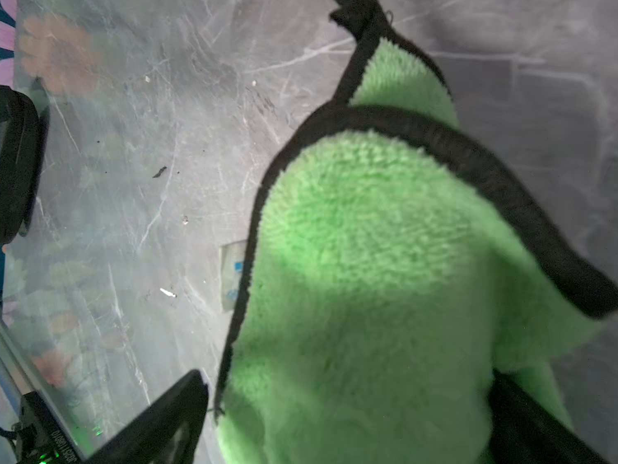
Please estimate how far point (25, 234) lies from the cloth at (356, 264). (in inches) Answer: 17.8 inches
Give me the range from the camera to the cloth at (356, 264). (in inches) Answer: 2.5 inches
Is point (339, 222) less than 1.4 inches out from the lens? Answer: No
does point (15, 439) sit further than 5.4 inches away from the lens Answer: Yes
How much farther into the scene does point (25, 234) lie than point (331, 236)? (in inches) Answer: 11.6 inches
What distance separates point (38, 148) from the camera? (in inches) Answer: 12.9 inches
